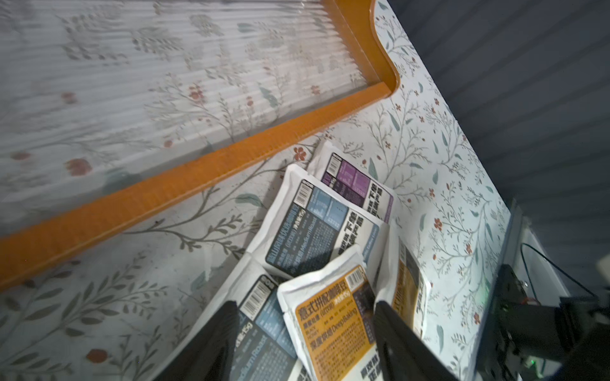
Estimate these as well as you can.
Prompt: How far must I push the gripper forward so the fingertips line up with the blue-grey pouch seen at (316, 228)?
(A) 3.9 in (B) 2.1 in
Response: A

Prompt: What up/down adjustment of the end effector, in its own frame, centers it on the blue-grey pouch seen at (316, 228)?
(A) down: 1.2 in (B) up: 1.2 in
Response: A

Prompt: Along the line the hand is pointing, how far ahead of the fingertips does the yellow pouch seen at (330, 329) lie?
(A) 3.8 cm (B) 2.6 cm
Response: A

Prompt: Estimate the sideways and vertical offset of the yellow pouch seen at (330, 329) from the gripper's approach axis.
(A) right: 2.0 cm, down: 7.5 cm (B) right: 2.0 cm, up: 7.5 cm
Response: A

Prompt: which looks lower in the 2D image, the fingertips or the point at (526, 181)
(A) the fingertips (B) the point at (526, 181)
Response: A

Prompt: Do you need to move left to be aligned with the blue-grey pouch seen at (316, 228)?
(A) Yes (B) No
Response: B

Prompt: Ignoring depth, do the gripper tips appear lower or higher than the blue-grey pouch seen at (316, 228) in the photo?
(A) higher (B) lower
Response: B

